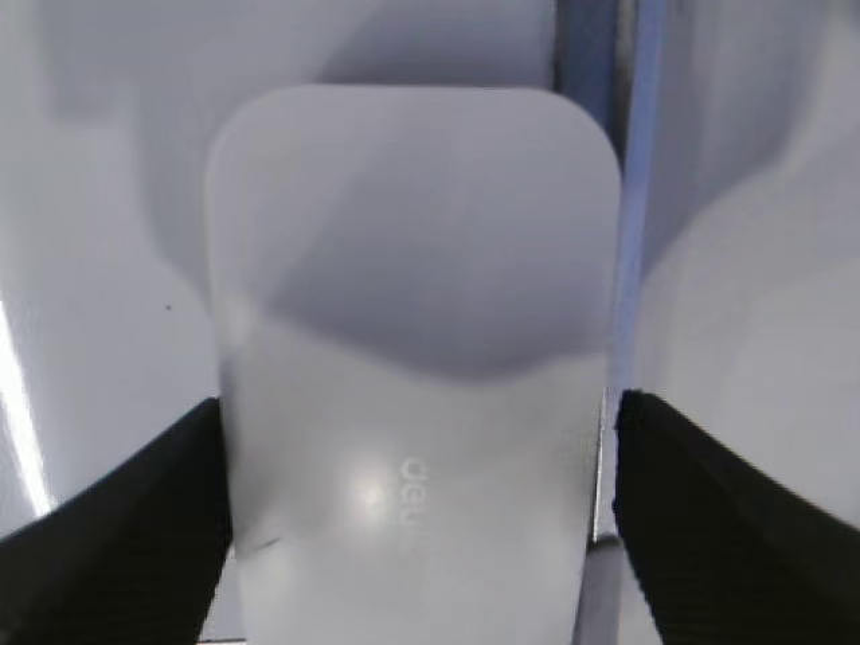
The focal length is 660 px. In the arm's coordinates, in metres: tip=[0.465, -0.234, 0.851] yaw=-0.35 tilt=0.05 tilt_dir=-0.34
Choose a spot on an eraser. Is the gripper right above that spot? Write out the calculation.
Eraser: pixel (410, 363)
Spot straight below the gripper: (426, 436)
Gap right in the picture ≈ -0.003 m
Gap up in the picture ≈ 0.023 m
Picture right, in the arm's axes = (cos(yaw), sin(yaw)) = (cos(-0.35), sin(-0.35)) = (0.939, -0.343)
Picture up, in the arm's axes = (-sin(yaw), cos(yaw)) = (0.343, 0.939)
Move = gap right × picture right + gap up × picture up = -0.003 × (0.939, -0.343) + 0.023 × (0.343, 0.939) = (0.005, 0.023) m
New position = tip + move = (0.465, -0.234) + (0.005, 0.023) = (0.470, -0.211) m
Length of the move = √(0.005² + 0.023²) = 0.024 m
Lined up (within 0.02 m)? 0.024 ≥ 0.02, so no
